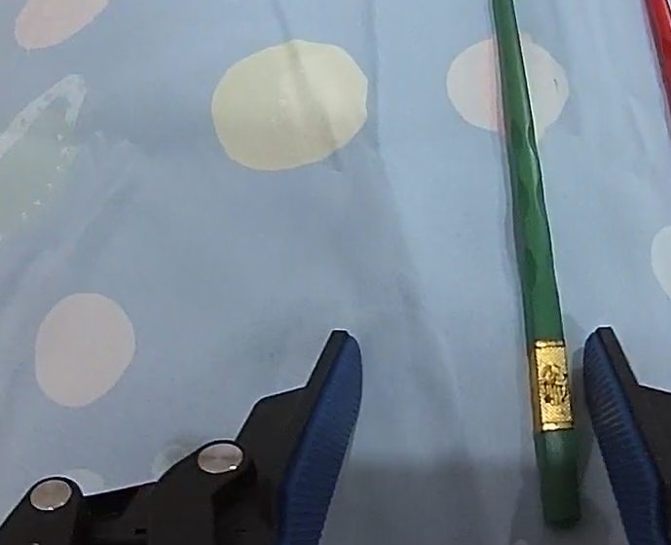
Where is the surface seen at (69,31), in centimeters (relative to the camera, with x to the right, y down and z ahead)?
(-10.4, -8.4, 19.6)

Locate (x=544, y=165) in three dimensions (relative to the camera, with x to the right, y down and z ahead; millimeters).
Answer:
(54, -27, 146)

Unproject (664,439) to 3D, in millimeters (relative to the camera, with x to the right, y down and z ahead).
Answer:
(48, 27, 79)

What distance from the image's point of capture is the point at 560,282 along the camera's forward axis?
133 mm

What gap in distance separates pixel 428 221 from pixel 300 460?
77 millimetres

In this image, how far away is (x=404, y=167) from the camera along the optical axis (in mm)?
153

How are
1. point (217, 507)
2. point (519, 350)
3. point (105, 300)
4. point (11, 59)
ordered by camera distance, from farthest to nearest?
point (11, 59) > point (105, 300) > point (519, 350) > point (217, 507)

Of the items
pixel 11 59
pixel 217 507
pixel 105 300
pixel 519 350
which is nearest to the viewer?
pixel 217 507

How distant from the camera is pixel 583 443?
116 mm

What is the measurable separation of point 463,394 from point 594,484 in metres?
0.035

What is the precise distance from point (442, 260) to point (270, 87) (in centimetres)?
7.4

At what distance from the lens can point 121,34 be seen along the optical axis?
0.625 feet

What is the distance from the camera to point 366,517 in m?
0.118

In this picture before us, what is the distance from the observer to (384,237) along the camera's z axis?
145mm

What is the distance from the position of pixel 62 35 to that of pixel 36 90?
1.02 inches

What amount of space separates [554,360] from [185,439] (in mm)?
83

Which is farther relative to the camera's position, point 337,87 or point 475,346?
point 337,87

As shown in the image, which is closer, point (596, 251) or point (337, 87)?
point (596, 251)

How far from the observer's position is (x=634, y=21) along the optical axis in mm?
162

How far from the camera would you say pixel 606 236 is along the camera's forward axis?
13.6 cm

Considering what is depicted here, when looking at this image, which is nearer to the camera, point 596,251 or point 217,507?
point 217,507

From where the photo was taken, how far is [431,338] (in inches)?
5.22

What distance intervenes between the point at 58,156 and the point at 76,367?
0.068m
